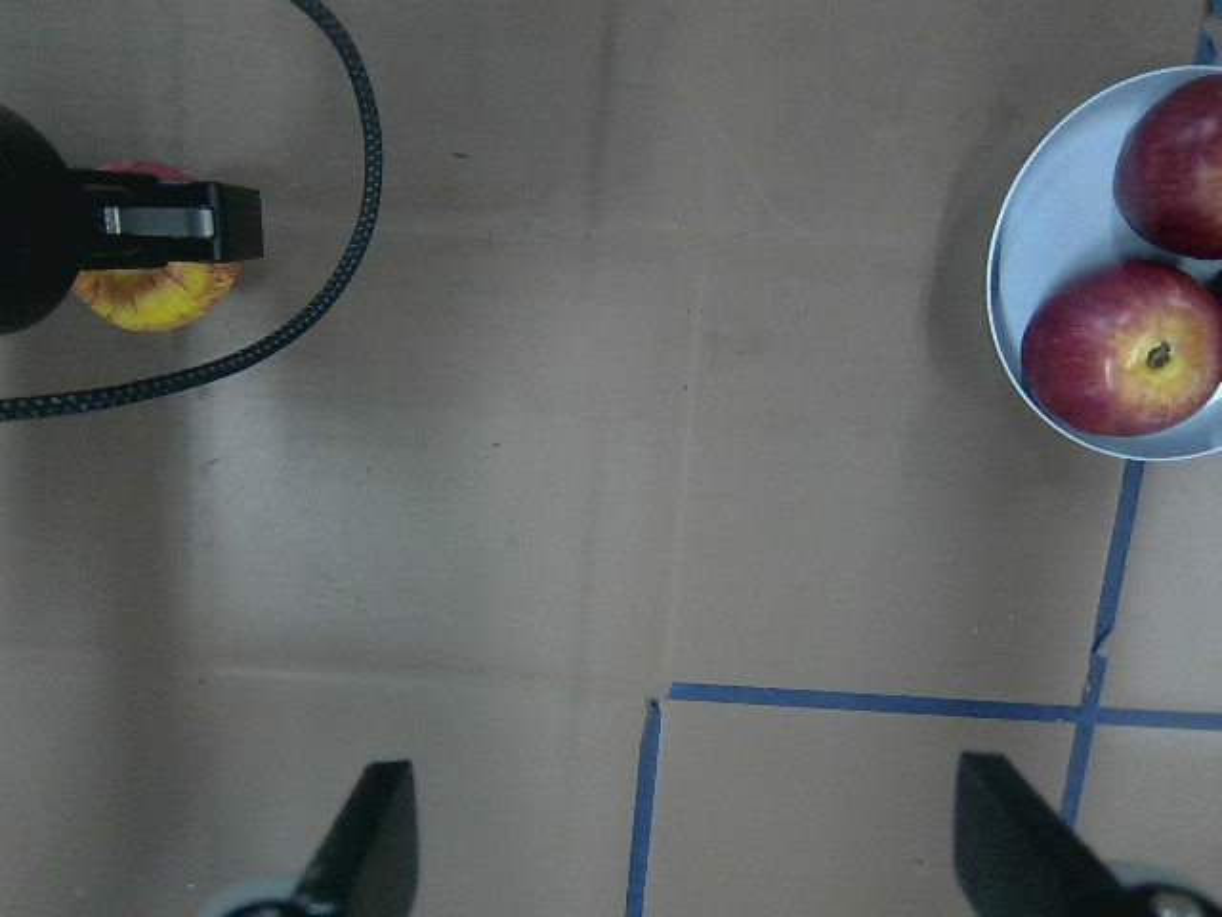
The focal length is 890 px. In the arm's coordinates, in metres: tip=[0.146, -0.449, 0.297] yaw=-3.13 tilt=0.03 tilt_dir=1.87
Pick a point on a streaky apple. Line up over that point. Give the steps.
Streaky apple: at (1121, 348)
Going straight down, the gripper lands at: (638, 498)
Error right in the picture ~ 0.205 m
Error up in the picture ~ 0.073 m
Picture right, in the arm's axes = (cos(yaw), sin(yaw)) = (cos(-3.13), sin(-3.13)) = (-1.000, -0.012)
Picture up, in the arm's axes = (-sin(yaw), cos(yaw)) = (0.012, -1.000)
Move = error right * picture right + error up * picture up = 0.205 * (-1.000, -0.012) + 0.073 * (0.012, -1.000) = (-0.204, -0.075) m
Target = tip + move = (0.146, -0.449) + (-0.204, -0.075) = (-0.058, -0.524) m
Distance to move = sqrt((-0.204)**2 + (-0.075)**2) = 0.217 m
Lined up before the move (within 0.02 m)? 0.217 >= 0.02, so no
